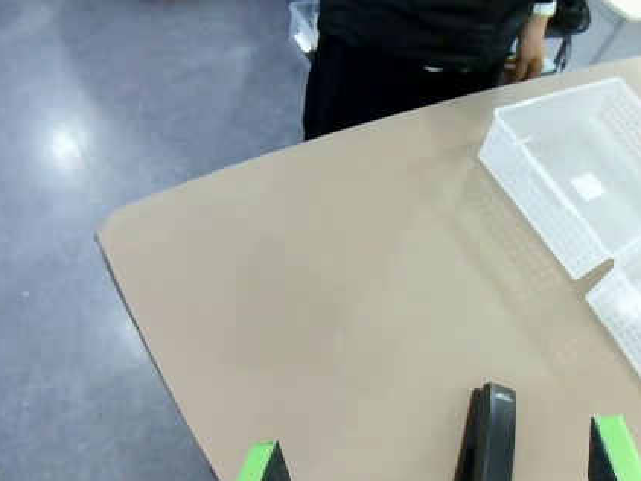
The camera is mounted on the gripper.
depth check: the surface at (84, 121) vs the surface at (337, 12), which is farther
Answer: The surface at (84, 121)
How far away does the surface at (410, 31) sit from the point where this was shot? Roughly is fine. Say it as you would aloud.
Answer: Seventy-five centimetres
Quick sanity check: the surface at (44, 381) more than 70 centimetres out from the camera? (Y/N)
Answer: Y
Give me the range from the camera to the surface at (60, 121). Roughly is fine. Say it as you would aloud.
Answer: One hundred sixty-six centimetres
